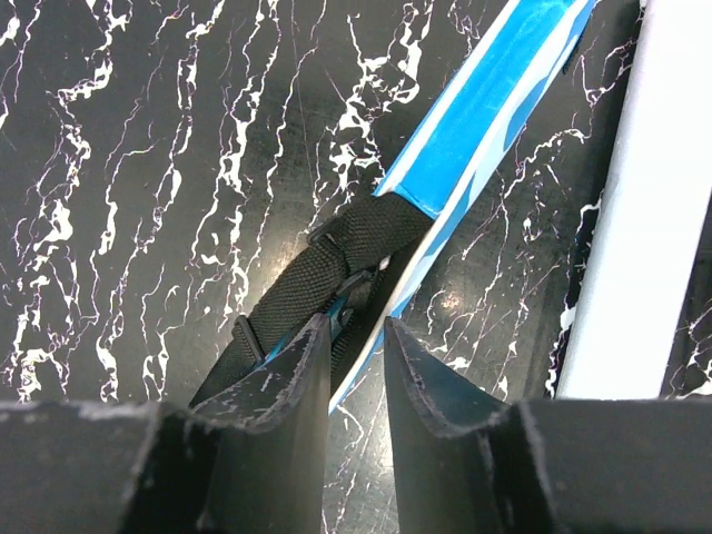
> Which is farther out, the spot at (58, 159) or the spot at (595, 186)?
the spot at (58, 159)
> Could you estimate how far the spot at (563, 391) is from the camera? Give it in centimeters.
about 33.3 centimetres
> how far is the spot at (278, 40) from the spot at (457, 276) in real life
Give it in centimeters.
about 25.9 centimetres
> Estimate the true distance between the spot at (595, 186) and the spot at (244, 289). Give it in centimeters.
about 31.5 centimetres
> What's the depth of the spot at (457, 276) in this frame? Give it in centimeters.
about 37.3 centimetres
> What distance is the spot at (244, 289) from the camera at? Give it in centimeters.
about 40.3 centimetres
